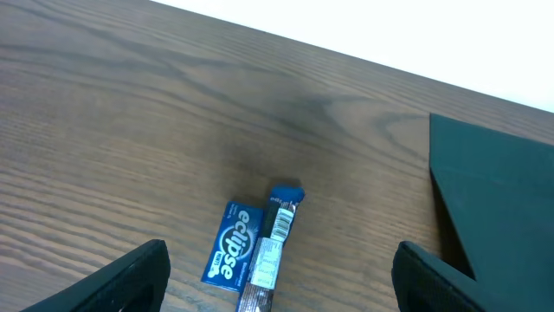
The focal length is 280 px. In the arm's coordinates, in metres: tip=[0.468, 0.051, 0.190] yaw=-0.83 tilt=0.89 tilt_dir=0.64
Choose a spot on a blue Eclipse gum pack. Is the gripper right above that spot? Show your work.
Blue Eclipse gum pack: pixel (226, 271)
Spot straight below the gripper: (251, 273)
Gap right in the picture ≈ -0.023 m
Gap up in the picture ≈ 0.002 m
Picture right, in the arm's axes = (cos(yaw), sin(yaw)) = (cos(-0.83), sin(-0.83)) = (0.675, -0.738)
Picture up, in the arm's axes = (-sin(yaw), cos(yaw)) = (0.738, 0.675)
Move = gap right · picture right + gap up · picture up = -0.023 · (0.675, -0.738) + 0.002 · (0.738, 0.675) = (-0.014, 0.018) m
Target = tip + move = (0.468, 0.051) + (-0.014, 0.018) = (0.454, 0.069) m
Length of the move = √((-0.014)² + 0.018²) = 0.023 m
Lined up (within 0.02 m)? 0.023 ≥ 0.02, so no
